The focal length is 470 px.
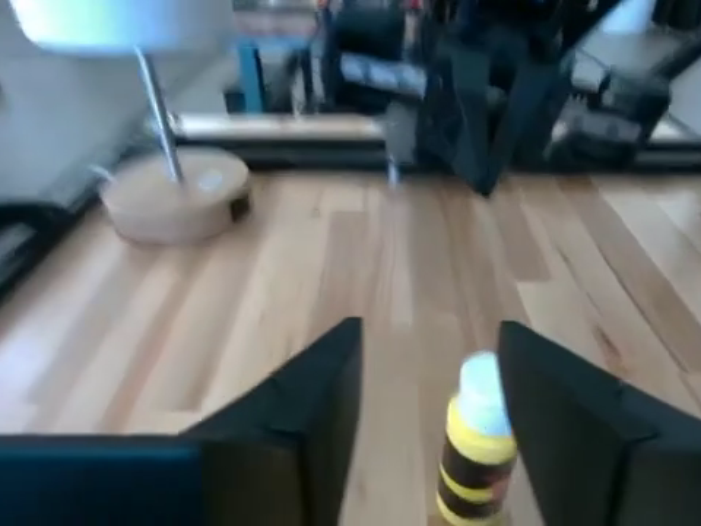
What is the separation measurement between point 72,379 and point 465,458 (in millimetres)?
266

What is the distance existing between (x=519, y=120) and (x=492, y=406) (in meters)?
0.135

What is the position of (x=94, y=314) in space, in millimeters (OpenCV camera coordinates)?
(-196, 40, 379)

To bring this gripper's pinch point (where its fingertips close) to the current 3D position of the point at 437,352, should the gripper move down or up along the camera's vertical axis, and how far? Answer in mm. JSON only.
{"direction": "down", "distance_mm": 43}

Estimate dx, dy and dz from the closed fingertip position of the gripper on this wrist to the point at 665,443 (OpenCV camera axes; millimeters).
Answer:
(18, 2, -55)

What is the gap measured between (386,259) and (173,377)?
0.196 metres

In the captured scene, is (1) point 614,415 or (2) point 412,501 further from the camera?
(2) point 412,501

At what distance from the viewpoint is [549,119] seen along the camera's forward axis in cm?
24.2

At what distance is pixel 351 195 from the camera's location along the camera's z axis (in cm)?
52.2

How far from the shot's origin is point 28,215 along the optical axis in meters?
0.440

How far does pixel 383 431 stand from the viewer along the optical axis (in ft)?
0.916

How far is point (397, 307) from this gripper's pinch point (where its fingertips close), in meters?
0.262

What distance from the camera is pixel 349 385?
0.282 ft

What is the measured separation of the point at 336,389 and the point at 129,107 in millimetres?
3846

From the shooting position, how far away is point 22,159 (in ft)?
9.050

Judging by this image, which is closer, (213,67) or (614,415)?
(614,415)

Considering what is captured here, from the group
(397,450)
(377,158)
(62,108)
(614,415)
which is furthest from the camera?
(62,108)

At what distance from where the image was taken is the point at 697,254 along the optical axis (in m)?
0.404

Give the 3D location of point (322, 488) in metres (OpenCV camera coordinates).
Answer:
(-0.004, 0.033, 0.069)

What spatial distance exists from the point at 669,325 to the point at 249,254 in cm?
35.0

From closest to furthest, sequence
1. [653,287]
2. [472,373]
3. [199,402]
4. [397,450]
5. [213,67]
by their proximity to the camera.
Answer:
[472,373], [397,450], [199,402], [653,287], [213,67]

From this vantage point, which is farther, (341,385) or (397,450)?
(397,450)

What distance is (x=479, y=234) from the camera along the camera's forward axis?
44.6 cm

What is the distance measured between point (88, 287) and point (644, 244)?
49.4 centimetres

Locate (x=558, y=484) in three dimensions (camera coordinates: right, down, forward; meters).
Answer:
(0.034, 0.036, 0.074)

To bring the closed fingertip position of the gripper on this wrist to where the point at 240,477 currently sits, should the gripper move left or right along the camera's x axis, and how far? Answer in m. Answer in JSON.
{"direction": "left", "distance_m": 0.029}

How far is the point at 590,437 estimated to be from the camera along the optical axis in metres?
0.064
